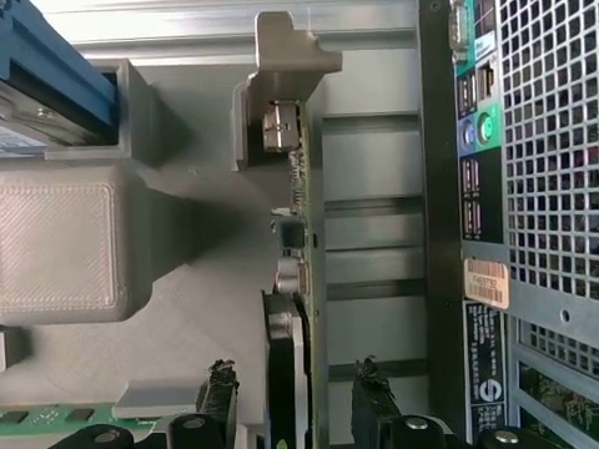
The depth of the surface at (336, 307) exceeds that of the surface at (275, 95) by 10.0cm.
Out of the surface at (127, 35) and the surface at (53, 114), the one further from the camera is the surface at (127, 35).
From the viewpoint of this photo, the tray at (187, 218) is 22.1cm away.
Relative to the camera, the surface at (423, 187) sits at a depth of 22.7cm.
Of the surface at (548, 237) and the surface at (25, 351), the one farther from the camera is the surface at (25, 351).
